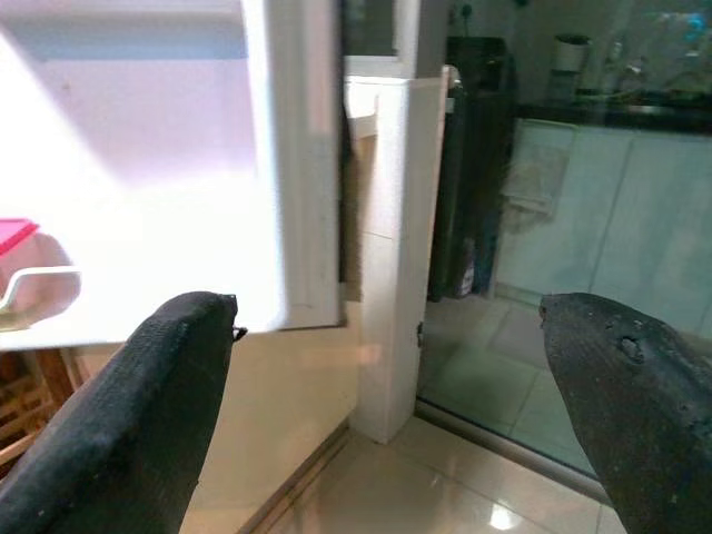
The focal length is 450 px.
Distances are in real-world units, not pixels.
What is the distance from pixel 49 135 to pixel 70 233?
0.228 ft

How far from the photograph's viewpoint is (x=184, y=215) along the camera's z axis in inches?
12.99

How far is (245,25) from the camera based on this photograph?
0.28 m

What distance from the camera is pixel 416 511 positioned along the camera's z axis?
931 mm

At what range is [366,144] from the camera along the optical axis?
79.7cm

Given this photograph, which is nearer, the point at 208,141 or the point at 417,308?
the point at 208,141

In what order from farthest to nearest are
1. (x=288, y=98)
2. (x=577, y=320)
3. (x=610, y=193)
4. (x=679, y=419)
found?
(x=610, y=193) > (x=288, y=98) > (x=577, y=320) > (x=679, y=419)

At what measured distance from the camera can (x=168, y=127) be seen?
306 mm

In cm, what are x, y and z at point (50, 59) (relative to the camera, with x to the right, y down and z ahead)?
(-19.7, -13.2, 28.5)

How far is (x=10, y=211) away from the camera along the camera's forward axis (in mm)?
321

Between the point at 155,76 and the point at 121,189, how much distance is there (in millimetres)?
84

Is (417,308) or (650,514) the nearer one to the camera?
(650,514)

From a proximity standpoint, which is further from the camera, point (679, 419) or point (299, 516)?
point (299, 516)

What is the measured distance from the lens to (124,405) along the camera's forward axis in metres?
0.06

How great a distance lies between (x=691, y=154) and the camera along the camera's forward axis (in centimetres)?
83.8

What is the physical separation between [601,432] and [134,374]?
0.08 m

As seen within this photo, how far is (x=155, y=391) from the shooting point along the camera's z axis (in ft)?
0.21

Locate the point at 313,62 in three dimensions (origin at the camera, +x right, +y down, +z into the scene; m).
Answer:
(-0.026, -0.118, 0.261)

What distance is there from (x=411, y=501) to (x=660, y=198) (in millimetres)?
793

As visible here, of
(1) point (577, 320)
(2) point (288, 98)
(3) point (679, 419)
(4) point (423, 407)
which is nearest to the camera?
(3) point (679, 419)

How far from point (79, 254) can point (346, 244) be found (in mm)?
202

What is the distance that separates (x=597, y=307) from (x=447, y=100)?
86.8cm

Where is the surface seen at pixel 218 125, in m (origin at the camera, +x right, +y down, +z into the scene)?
(-0.096, -0.096, 0.307)
